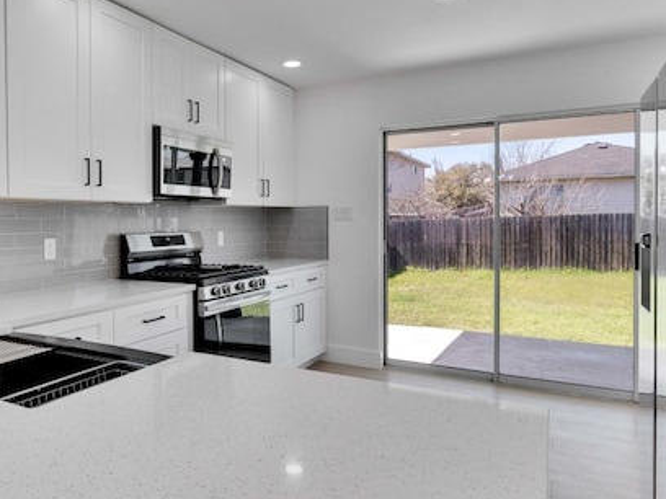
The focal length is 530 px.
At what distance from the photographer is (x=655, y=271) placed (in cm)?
217

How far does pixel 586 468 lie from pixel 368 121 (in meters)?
2.83

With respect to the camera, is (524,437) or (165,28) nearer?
(524,437)

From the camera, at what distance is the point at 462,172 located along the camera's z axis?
427 cm

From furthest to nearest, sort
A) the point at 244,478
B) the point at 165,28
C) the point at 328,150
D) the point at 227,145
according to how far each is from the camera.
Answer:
the point at 328,150
the point at 227,145
the point at 165,28
the point at 244,478

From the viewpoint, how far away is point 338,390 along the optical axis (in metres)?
1.16

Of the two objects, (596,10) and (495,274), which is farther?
(495,274)

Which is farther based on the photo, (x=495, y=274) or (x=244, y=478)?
(x=495, y=274)

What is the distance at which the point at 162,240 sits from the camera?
3.45m

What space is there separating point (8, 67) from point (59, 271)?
1150 mm

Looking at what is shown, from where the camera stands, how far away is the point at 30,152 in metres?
2.17

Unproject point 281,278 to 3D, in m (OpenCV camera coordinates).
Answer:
(-0.39, 0.21, 3.92)

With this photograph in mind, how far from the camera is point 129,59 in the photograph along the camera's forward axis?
272 cm

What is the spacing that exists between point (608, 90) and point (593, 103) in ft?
0.37

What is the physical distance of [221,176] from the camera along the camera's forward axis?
138 inches

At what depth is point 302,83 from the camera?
4.49 metres

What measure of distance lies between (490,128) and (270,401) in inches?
141

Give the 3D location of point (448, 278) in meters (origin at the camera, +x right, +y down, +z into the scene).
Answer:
(0.89, 0.22, 4.39)

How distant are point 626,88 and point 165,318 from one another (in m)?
3.28

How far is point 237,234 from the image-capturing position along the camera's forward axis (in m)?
4.42

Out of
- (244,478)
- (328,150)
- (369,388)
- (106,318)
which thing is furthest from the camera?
(328,150)

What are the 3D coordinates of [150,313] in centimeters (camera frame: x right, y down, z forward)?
(-91, 32, 256)

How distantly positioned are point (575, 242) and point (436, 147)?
1.21 meters
